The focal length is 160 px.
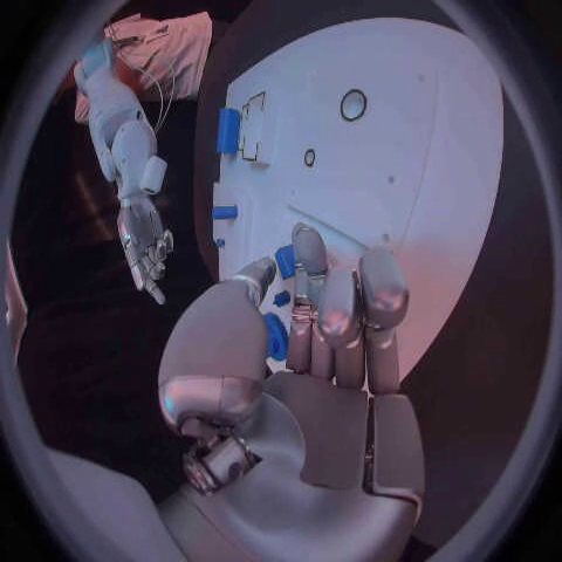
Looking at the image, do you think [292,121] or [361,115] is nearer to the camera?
[361,115]

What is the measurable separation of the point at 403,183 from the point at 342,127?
0.059 m

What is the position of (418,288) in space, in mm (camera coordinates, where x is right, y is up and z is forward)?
(92, -4, 85)

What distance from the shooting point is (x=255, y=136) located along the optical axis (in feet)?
0.503

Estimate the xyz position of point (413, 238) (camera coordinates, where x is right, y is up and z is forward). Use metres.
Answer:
(0.086, 0.023, 0.082)

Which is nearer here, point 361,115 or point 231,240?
point 361,115

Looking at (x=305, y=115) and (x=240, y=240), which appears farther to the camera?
(x=240, y=240)

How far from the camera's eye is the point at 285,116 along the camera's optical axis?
0.136 m

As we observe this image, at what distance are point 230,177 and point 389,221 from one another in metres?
0.253

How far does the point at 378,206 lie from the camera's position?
9.4 cm

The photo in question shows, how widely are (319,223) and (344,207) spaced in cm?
2.9

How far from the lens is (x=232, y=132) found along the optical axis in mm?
193

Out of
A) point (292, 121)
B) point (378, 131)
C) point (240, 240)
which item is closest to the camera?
point (378, 131)

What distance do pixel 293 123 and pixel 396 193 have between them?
0.374 ft

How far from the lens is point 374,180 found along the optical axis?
92 millimetres

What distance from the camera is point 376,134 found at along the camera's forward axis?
0.081 metres

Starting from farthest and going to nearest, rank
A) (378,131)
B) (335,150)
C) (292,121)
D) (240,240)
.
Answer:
(240,240), (292,121), (335,150), (378,131)

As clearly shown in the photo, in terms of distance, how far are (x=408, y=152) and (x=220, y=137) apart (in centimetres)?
24.2

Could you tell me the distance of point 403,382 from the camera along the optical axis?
0.336 feet

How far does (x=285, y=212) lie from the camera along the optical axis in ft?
0.543

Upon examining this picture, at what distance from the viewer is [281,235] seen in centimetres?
17.6

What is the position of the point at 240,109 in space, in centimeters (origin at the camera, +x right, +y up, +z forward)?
(-6.6, 21.3, 18.6)
